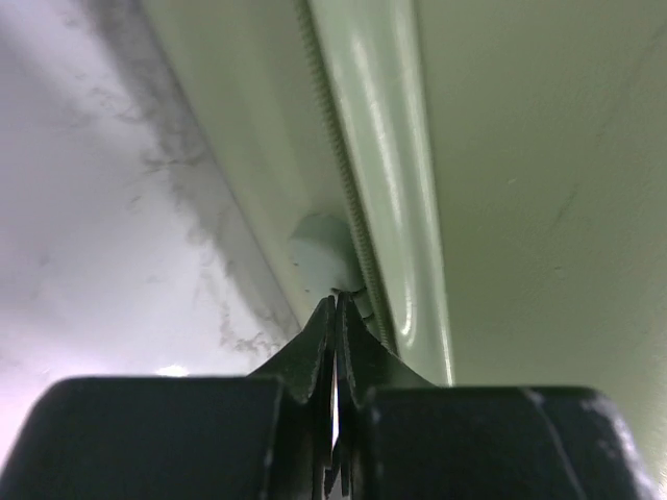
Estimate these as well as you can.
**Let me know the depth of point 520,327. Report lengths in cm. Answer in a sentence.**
Relative to the camera, point 520,327 sits at a depth of 14.9 centimeters.

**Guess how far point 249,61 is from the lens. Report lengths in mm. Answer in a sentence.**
The range from the camera to point 249,61 is 130 millimeters.

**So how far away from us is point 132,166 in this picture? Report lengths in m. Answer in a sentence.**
The z-distance from the camera to point 132,166 is 0.157 meters.

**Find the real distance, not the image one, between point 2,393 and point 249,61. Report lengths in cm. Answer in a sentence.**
Measured point to point, point 2,393 and point 249,61 are 13.2 centimeters apart.

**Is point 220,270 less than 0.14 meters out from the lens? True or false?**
false

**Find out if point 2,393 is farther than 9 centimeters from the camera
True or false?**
true

